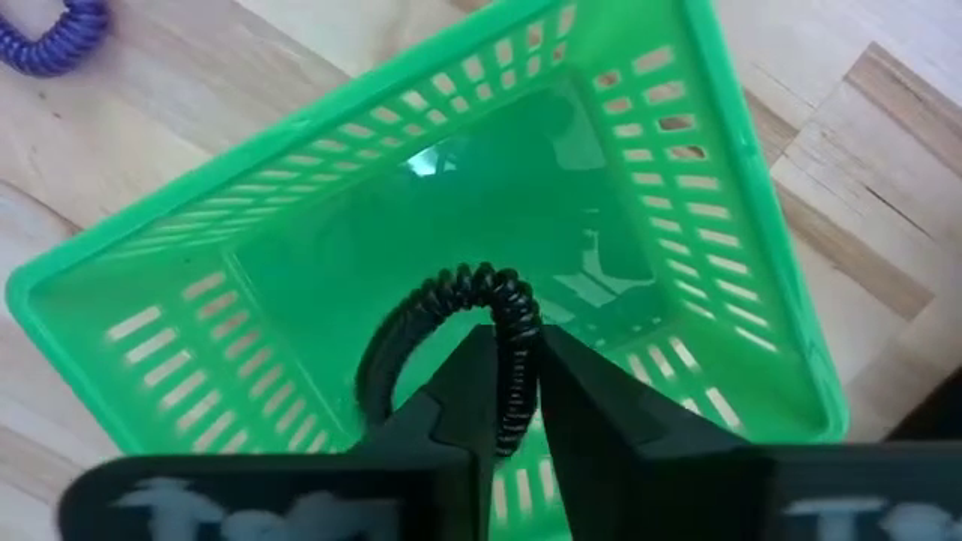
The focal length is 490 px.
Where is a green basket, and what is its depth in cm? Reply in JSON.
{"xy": [538, 149], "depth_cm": 14.3}
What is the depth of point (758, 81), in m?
0.136
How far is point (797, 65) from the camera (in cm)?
13.4
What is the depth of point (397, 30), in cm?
13.7
